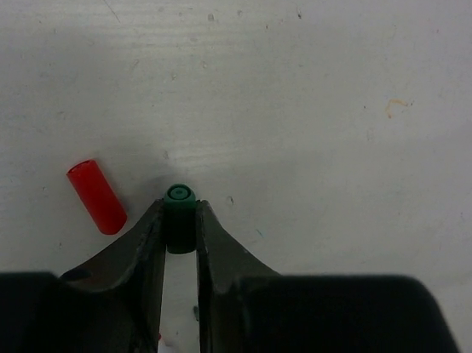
To grasp the red cap seen at column 86, row 178, the jaws have to slide left.
